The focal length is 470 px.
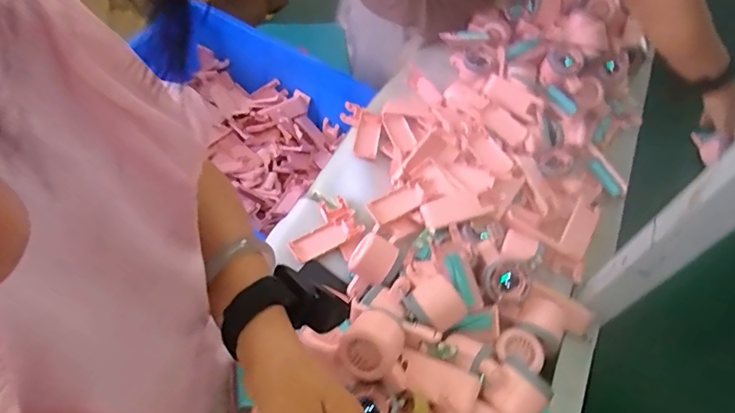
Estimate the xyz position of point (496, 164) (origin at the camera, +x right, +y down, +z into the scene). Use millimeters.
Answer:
(189, -61, 682)

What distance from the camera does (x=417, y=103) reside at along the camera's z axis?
863 mm

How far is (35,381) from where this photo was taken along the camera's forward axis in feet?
0.70

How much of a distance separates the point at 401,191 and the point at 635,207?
0.63 meters

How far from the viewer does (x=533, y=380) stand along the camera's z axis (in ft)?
1.57

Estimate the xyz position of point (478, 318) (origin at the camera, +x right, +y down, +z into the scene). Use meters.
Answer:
(0.132, 0.133, 0.556)

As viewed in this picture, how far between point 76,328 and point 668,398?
48.36 inches

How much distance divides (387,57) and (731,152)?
0.92m

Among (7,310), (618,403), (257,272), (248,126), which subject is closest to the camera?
(7,310)

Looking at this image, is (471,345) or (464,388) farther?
(471,345)

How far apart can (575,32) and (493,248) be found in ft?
1.59

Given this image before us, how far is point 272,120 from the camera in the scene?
39.63 inches

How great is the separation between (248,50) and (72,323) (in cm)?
83.0

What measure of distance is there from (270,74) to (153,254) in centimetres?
77.4

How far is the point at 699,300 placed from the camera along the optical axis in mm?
1027

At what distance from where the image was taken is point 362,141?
74.8cm

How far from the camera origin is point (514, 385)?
0.48m

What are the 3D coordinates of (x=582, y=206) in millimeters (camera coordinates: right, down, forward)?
(323, 0, 699)

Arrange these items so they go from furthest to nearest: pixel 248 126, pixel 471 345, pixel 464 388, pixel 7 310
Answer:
pixel 248 126
pixel 471 345
pixel 464 388
pixel 7 310

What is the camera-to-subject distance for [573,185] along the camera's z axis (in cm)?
70.4

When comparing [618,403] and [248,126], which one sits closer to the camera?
[248,126]

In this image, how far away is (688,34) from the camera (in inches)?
26.92

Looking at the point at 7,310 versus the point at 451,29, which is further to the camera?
the point at 451,29
